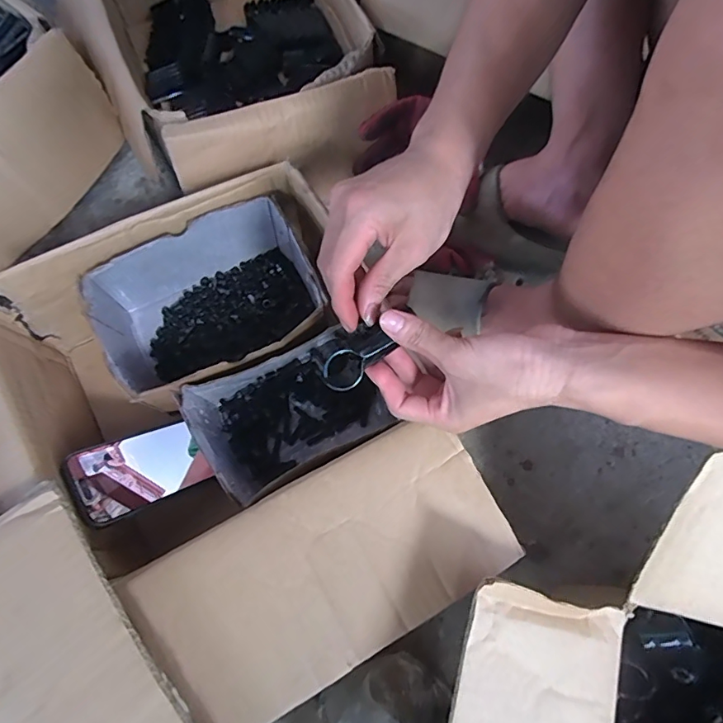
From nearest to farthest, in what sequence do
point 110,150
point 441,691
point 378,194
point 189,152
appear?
point 378,194
point 441,691
point 189,152
point 110,150

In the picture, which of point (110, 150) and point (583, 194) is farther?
point (110, 150)

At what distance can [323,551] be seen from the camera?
0.364 metres

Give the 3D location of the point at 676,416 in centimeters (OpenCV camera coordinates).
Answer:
(19.0, 3.3, 28.9)

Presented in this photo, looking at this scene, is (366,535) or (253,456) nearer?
(366,535)

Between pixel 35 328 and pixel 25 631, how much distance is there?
298 mm

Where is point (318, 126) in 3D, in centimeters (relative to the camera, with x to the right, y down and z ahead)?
(-4.8, -26.1, 52.9)

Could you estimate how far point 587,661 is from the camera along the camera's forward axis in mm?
331

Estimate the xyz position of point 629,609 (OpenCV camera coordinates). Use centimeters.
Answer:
(20.2, 18.7, 35.9)

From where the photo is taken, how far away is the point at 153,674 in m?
0.308

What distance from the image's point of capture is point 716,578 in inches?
13.48

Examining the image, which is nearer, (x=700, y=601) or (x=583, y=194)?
(x=700, y=601)

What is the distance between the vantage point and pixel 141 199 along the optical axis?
0.622 meters

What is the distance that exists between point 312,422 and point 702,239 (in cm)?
38.6

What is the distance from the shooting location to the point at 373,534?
367mm

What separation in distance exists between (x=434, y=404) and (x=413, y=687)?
0.959ft

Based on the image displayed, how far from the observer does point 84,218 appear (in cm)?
60.7

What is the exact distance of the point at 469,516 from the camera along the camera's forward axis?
0.375m

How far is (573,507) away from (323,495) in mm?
299

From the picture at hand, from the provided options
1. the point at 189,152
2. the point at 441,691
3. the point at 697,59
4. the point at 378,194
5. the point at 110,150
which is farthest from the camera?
the point at 110,150

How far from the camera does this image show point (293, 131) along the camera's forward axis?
52.2cm

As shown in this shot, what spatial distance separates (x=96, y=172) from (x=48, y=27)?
0.155 m

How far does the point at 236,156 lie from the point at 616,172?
1.331ft
